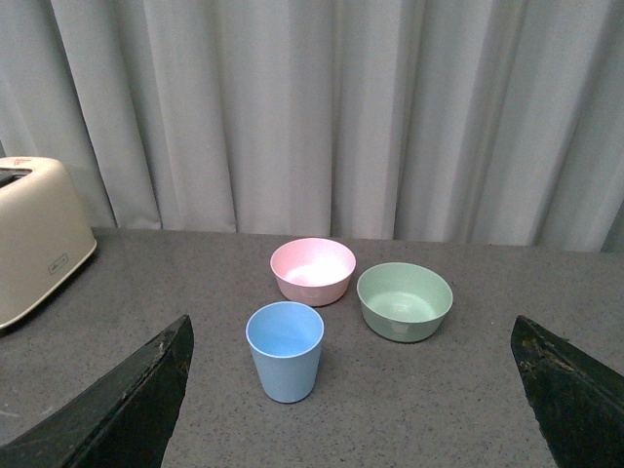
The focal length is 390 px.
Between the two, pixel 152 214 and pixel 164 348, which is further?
pixel 152 214

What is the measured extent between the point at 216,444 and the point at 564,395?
13.99 inches

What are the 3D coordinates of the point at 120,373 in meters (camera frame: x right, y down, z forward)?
(-0.038, 0.026, 0.075)

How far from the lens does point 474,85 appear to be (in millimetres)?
555

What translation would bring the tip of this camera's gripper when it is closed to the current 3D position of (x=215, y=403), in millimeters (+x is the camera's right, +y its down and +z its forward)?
(-109, 149, 302)

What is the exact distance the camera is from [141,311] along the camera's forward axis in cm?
52.7

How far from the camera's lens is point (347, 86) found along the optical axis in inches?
23.04

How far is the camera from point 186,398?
407mm

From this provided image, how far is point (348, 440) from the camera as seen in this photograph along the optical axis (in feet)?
1.205

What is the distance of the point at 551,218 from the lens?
683 mm

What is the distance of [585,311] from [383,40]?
463 millimetres

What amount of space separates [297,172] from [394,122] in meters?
0.170

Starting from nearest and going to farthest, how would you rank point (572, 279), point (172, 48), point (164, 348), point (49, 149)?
point (164, 348) → point (172, 48) → point (572, 279) → point (49, 149)

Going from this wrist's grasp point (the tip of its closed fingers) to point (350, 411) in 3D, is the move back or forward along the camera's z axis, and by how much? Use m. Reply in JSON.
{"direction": "forward", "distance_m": 0.293}

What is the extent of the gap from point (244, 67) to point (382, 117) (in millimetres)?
219

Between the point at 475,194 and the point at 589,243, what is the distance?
20.9 centimetres

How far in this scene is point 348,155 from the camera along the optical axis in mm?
640

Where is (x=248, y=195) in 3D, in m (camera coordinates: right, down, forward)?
(-0.114, -0.077, 0.687)

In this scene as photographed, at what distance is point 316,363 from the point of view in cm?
38.5

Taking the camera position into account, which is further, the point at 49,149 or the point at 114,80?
the point at 49,149

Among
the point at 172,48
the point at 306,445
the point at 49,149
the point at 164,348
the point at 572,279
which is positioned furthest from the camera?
the point at 49,149

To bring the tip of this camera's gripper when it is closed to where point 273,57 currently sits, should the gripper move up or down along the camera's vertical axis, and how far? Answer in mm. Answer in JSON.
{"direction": "up", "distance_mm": 280}

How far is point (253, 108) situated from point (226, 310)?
1.014 feet

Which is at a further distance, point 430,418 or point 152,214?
point 152,214

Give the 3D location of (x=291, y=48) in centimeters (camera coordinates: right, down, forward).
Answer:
(-3.0, -26.3, 53.3)

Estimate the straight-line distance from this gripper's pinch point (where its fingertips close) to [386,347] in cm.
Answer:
39.3

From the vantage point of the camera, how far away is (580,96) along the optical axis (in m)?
0.549
